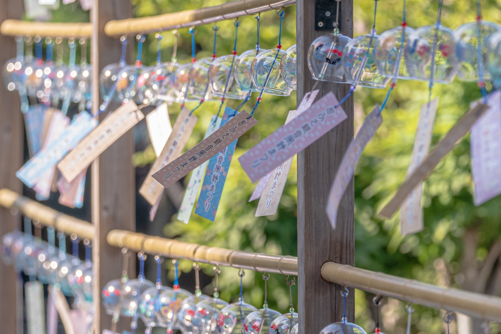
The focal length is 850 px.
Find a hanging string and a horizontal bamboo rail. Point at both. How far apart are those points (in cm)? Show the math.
Hanging string: pixel (273, 63), depth ≈ 128.6 cm
Horizontal bamboo rail: pixel (203, 252), depth ≈ 144.0 cm
Gap across the image ≈ 32.1 cm
Depth gap = 144.0 - 128.6 = 15.4 cm
Straight-line distance = √(gap across the image² + depth gap²) = √(32.1² + 15.4²) = 35.6 cm
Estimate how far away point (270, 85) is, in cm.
130.5
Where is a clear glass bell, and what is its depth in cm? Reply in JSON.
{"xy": [425, 55], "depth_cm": 106.2}
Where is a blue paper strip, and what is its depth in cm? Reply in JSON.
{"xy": [216, 177], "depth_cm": 133.0}
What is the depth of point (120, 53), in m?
1.79
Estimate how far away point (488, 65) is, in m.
1.00
